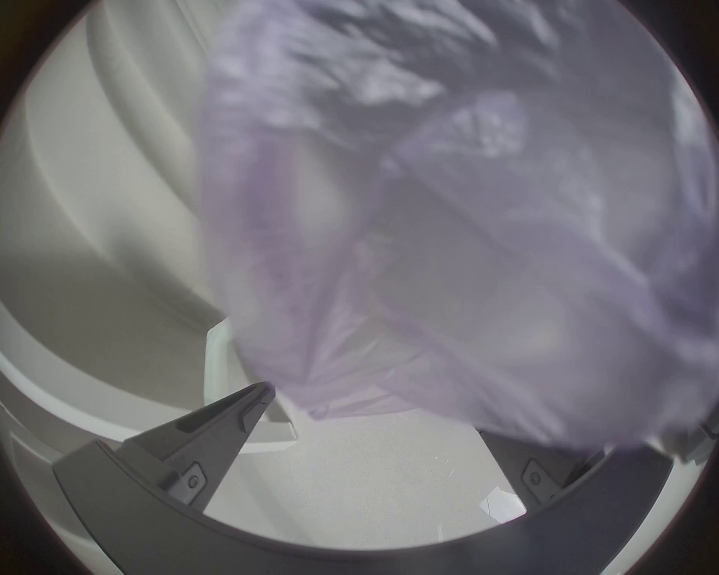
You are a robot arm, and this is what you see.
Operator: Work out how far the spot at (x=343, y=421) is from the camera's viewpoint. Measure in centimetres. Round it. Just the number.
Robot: 19
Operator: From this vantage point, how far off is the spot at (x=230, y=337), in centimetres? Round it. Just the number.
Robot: 32
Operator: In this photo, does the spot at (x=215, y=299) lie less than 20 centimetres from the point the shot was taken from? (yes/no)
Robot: no
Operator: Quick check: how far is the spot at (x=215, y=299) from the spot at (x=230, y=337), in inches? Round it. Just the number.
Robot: 3
